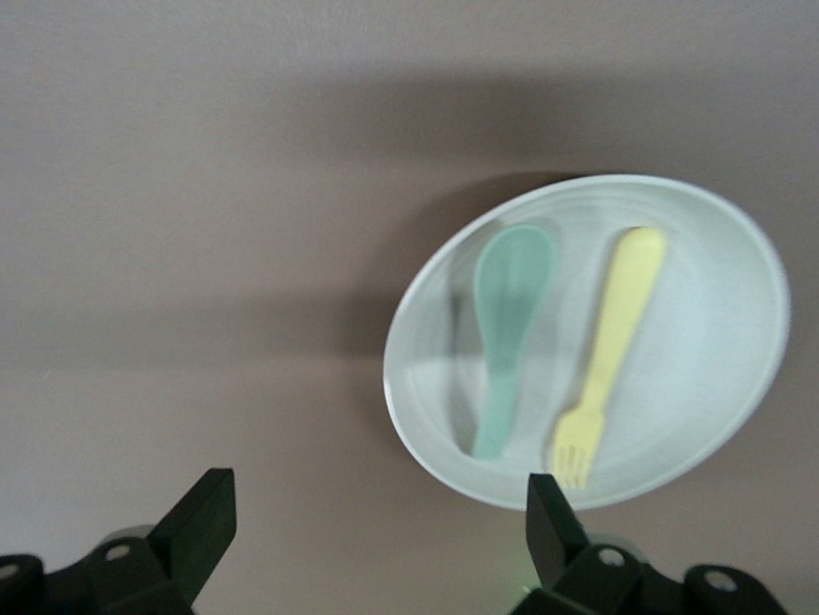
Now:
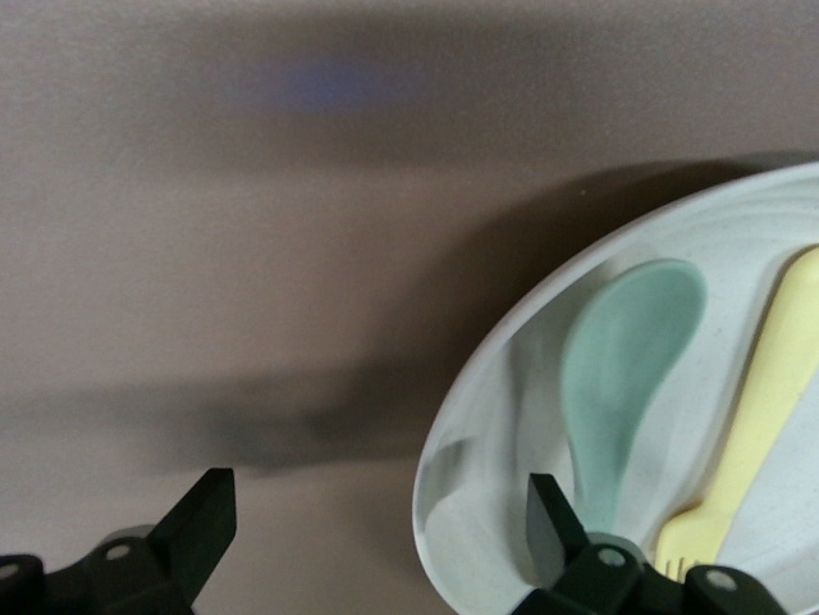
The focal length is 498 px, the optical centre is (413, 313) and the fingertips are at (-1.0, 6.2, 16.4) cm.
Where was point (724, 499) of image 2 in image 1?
[596, 400]
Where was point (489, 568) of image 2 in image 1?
[437, 435]
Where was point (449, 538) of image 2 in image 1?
[409, 407]
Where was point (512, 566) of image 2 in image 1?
[453, 437]
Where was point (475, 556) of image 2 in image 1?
[427, 424]
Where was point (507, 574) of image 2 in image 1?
[449, 441]
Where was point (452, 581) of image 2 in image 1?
[414, 440]
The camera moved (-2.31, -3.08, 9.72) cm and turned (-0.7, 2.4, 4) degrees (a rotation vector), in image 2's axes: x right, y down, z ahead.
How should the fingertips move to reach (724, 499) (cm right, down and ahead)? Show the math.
Match in image 1: (596, 400)
Lens distortion: small
Corrected for the turn = (596, 400) rotated by (0.7, -2.4, -4) degrees = (578, 380)
Disparity in x = 578 - 724 = -146 px
Pixels from centre = 578 - 413 = 165 px
Depth = (focal length * move right - pixels from centre * move ahead) / disparity = (498 * (-2.31) - 165 * 9.72) / (-146) = (-1150.38 - 1603.8) / (-146) = -2754.18 / (-146) = 18.9 cm
Right of the camera ~ 12.0 cm
Down from the camera ~ 7.1 cm
From the fingertips = (right, down, depth) - fingertips = (12.0, 7.1, 18.9) - (-1.0, 6.2, 16.4) = (13.0, 0.9, 2.5) cm
If I closed now, would that point be between the fingertips? no
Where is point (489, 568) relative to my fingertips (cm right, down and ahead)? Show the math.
Match in image 1: (437, 435)
Lens distortion: small
Corrected for the turn = (437, 435) rotated by (0.7, -2.4, -4) degrees = (424, 427)
Disparity in y = 427 - 568 = -141 px
Pixels from centre = 427 - 313 = 114 px
Depth = (focal length * move down - pixels from centre * move ahead) / disparity = (498 * (-3.08) - 114 * 9.72) / (-141) = (-1533.84 - 1108.08) / (-141) = -2641.92 / (-141) = 18.7 cm
Right of the camera = (x - centre x) * depth / focal length = (489 - 413) * 18.7 / 498 = 2.9 cm
Down from the camera = (y - centre y) * depth / focal length = (568 - 313) * 18.7 / 498 = 9.6 cm
From the fingertips = (right, down, depth) - fingertips = (2.9, 9.6, 18.7) - (-1.0, 6.2, 16.4) = (3.9, 3.4, 2.3) cm
If I closed now, would that point be between the fingertips? no
